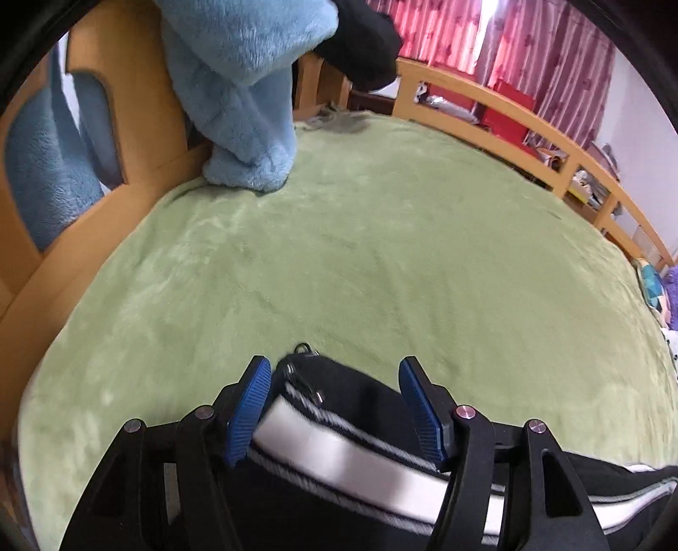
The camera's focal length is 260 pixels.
Let me check the distance from the green bed located at 381,254 to the blue fleece garment located at 245,93. Measure in meters. Just the number. Answer: 0.272
Judging from the image, how far is the spot at 435,99 from the spot at 279,294? Measure in meters. Just the number. Answer: 1.745
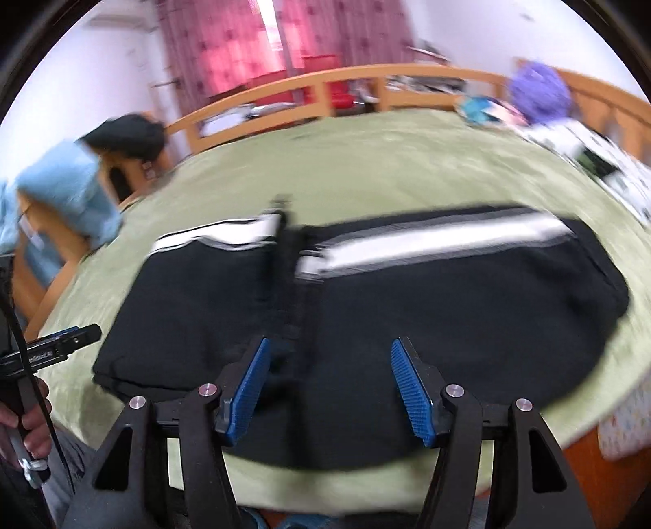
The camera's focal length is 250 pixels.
Let me check the distance from the pants located at 446,308 to the cover located at 366,171. Measure in meters. Just the number. Answer: 0.392
Judging from the image, how far is the spot at 179,374 from the spot at 382,464? Measure in meters. Just the number. Answer: 0.173
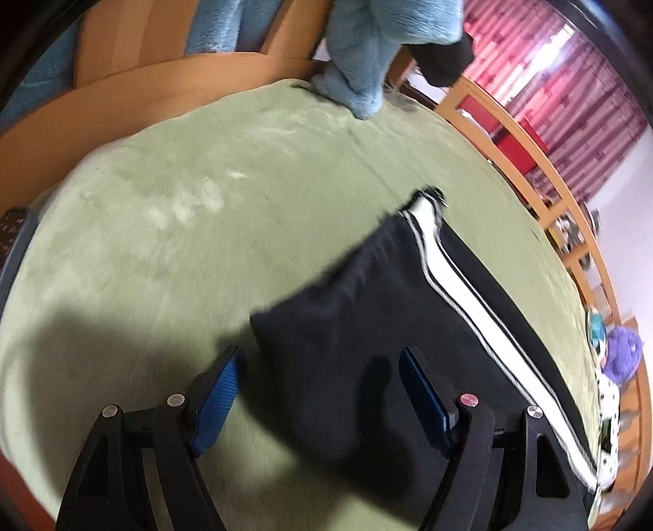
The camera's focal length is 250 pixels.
Let me check the distance from the spot at 313,103 to the spot at 273,124. Measure in meters. Just the number. Answer: 0.122
Judging from the image, how far is the spot at 411,159 from the spot at 338,163? Measure in meters. Just the number. Answer: 0.182
